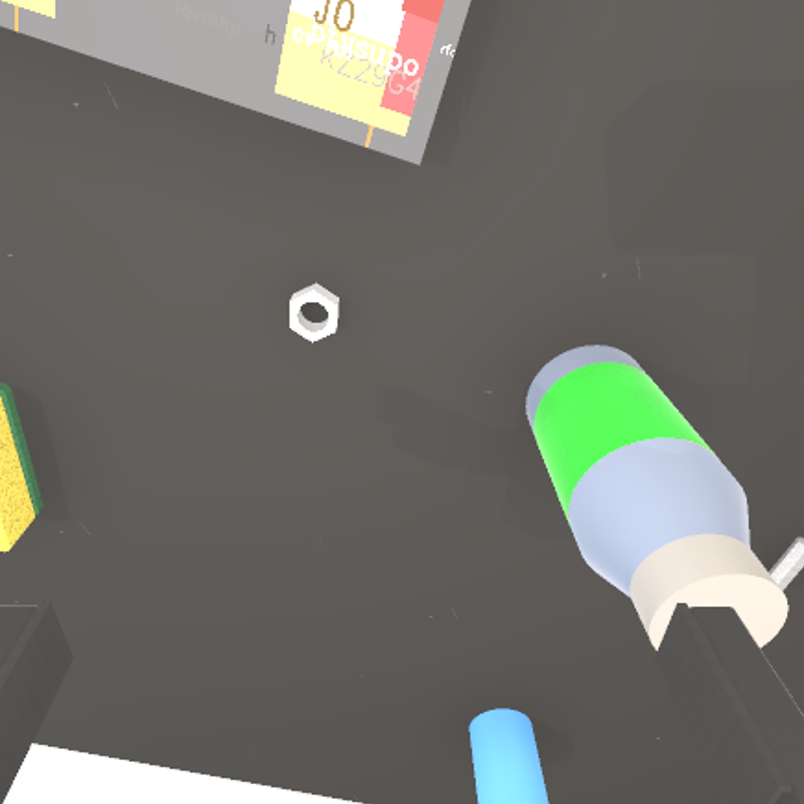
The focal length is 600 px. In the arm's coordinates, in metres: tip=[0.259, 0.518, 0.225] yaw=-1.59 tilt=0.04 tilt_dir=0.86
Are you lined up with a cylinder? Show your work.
Cylinder: pixel (509, 780)
Going straight down, the gripper lands at: (378, 332)
Gap right in the image ≈ 0.069 m
Gap up in the image ≈ -0.217 m
Image right, in the arm's axes = (cos(yaw), sin(yaw)) = (cos(-1.59), sin(-1.59)) = (-0.019, -1.000)
Image up, in the arm's axes = (-sin(yaw), cos(yaw)) = (1.000, -0.019)
Move = gap right · image right + gap up · image up = 0.069 · (-0.019, -1.000) + (-0.217) · (1.000, -0.019) = (-0.218, -0.065) m
Target = tip + move = (0.259, 0.518) + (-0.218, -0.065) = (0.041, 0.453) m
Distance to move = √((-0.218)² + (-0.065)²) = 0.227 m
Lined up (within 0.02 m)? 0.227 ≥ 0.02, so no
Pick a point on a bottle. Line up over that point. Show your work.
Bottle: pixel (648, 493)
Going straight down, the gripper lands at: (378, 332)
Gap right in the image ≈ 0.069 m
Gap up in the image ≈ -0.009 m
Image right, in the arm's axes = (cos(yaw), sin(yaw)) = (cos(-1.59), sin(-1.59)) = (-0.019, -1.000)
Image up, in the arm's axes = (-sin(yaw), cos(yaw)) = (1.000, -0.019)
Move = gap right · image right + gap up · image up = 0.069 · (-0.019, -1.000) + (-0.009) · (1.000, -0.019) = (-0.010, -0.069) m
Target = tip + move = (0.259, 0.518) + (-0.010, -0.069) = (0.249, 0.449) m
Distance to move = √((-0.010)² + (-0.069)²) = 0.070 m
Lined up to begin with (within 0.02 m)? 0.070 ≥ 0.02, so no
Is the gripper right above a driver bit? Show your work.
Driver bit: pixel (792, 561)
Going straight down, the gripper lands at: (378, 332)
Gap right in the image ≈ 0.181 m
Gap up in the image ≈ -0.099 m
Image right, in the arm's axes = (cos(yaw), sin(yaw)) = (cos(-1.59), sin(-1.59)) = (-0.019, -1.000)
Image up, in the arm's axes = (-sin(yaw), cos(yaw)) = (1.000, -0.019)
Move = gap right · image right + gap up · image up = 0.181 · (-0.019, -1.000) + (-0.099) · (1.000, -0.019) = (-0.102, -0.179) m
Target = tip + move = (0.259, 0.518) + (-0.102, -0.179) = (0.157, 0.339) m
Distance to move = √((-0.102)² + (-0.179)²) = 0.206 m
Lined up (within 0.02 m)? 0.206 ≥ 0.02, so no
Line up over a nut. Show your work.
Nut: pixel (303, 323)
Going straight down, the gripper lands at: (378, 332)
Gap right in the image ≈ -0.026 m
Gap up in the image ≈ 0.004 m
Image right, in the arm's axes = (cos(yaw), sin(yaw)) = (cos(-1.59), sin(-1.59)) = (-0.019, -1.000)
Image up, in the arm's axes = (-sin(yaw), cos(yaw)) = (1.000, -0.019)
Move = gap right · image right + gap up · image up = -0.026 · (-0.019, -1.000) + 0.004 · (1.000, -0.019) = (0.004, 0.026) m
Target = tip + move = (0.259, 0.518) + (0.004, 0.026) = (0.263, 0.544) m
Distance to move = √(0.004² + 0.026²) = 0.026 m
Lined up to begin with (within 0.02 m)? 0.026 ≥ 0.02, so no
